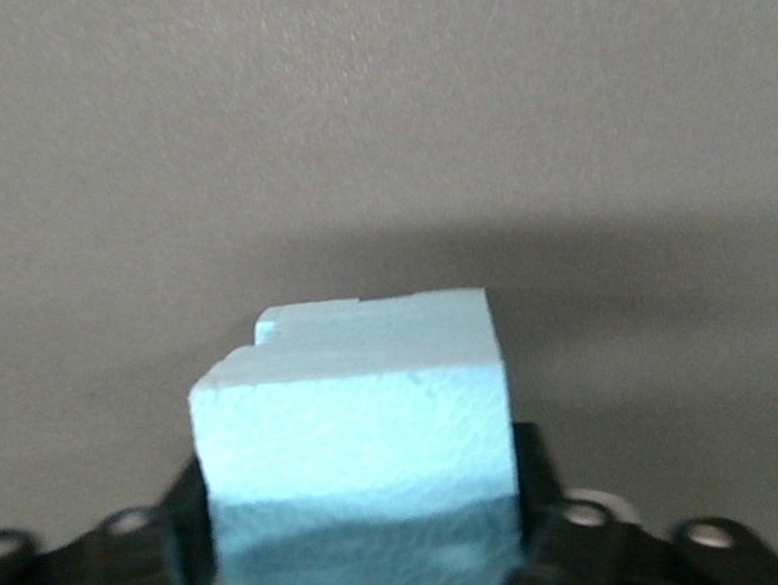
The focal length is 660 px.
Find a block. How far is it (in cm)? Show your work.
Location: (352, 431)
Endpoints: (208, 487), (514, 455)
Apparent span = √((514 − 208)² + (487 − 455)²) = 308 px
Real span ≈ 5.7 cm
Depth = focal length × real span ÷ apparent span = 660 × 5.7 ÷ 308 = 12.2 cm
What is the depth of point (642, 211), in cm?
17.2
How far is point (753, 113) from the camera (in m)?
0.17
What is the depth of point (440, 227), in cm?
17.3
